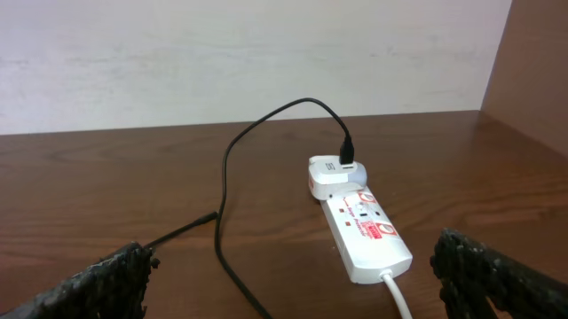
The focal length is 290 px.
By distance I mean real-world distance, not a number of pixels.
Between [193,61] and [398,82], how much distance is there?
0.42 m

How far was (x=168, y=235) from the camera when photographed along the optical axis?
331mm

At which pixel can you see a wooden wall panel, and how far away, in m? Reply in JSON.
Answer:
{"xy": [532, 72], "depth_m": 0.527}

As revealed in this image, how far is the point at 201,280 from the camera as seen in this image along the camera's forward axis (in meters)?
0.28

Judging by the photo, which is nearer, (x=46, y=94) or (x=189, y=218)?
(x=189, y=218)

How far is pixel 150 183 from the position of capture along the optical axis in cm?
42.3

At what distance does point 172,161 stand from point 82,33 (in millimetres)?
287

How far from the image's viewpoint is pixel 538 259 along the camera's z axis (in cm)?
29.7

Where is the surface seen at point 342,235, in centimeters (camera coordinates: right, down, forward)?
(6.2, 7.9, 29.4)

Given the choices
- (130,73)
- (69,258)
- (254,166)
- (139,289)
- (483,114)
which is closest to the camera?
(139,289)

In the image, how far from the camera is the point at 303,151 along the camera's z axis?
1.633 ft

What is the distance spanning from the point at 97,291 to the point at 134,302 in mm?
20

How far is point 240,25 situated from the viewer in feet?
1.72

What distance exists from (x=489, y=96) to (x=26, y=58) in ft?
3.04

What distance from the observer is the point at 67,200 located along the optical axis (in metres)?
0.39

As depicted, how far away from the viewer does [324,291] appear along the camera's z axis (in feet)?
0.88

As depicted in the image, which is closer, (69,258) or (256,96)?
(69,258)

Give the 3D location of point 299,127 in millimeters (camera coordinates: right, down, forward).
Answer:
(37, -63, 586)
